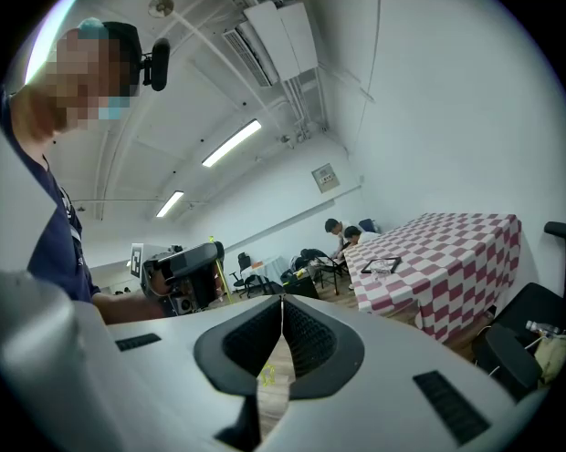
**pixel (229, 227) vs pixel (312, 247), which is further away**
pixel (229, 227)

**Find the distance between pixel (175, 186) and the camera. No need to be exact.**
10 ft

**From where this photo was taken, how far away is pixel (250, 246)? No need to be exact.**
13 ft

